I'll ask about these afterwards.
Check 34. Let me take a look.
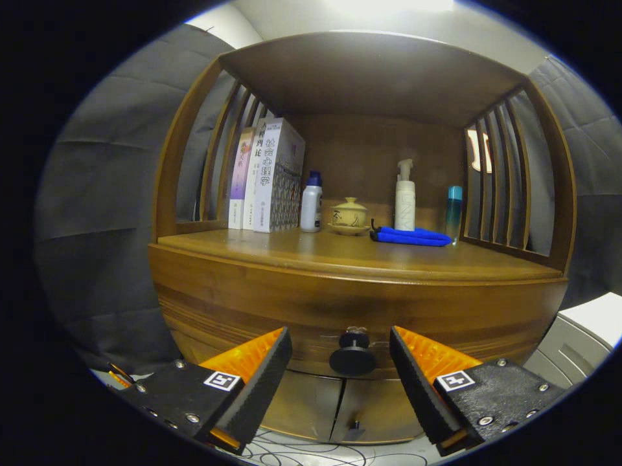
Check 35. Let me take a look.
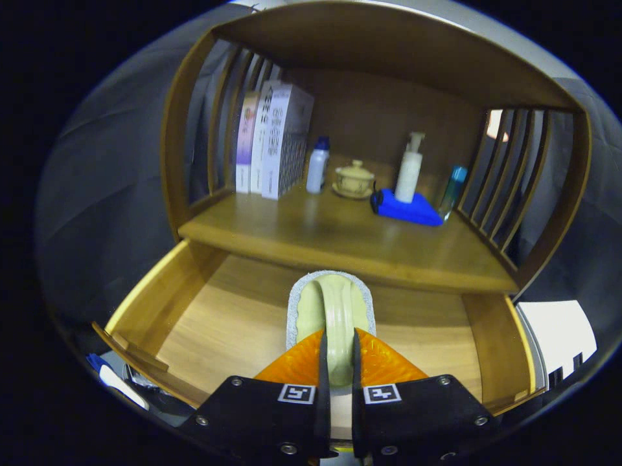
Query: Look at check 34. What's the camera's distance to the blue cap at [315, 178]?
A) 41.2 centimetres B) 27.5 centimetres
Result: A)
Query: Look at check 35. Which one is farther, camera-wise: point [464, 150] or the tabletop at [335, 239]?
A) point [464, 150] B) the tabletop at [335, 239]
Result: A)
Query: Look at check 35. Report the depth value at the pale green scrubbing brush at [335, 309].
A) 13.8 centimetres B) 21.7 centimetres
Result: A)
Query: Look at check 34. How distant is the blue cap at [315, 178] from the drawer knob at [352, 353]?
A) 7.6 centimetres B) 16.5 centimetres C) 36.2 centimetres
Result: C)
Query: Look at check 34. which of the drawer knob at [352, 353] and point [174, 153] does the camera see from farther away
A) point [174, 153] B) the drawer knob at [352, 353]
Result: A)
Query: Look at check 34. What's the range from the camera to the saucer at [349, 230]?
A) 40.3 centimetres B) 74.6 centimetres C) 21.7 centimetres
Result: A)
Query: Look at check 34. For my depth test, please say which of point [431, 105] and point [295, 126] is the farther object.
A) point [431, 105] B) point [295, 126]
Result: B)
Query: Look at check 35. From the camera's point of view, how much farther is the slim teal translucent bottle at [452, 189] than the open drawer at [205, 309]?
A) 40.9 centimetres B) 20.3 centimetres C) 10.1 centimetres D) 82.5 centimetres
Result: C)
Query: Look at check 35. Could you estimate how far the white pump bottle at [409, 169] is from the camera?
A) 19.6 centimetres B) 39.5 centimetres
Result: B)
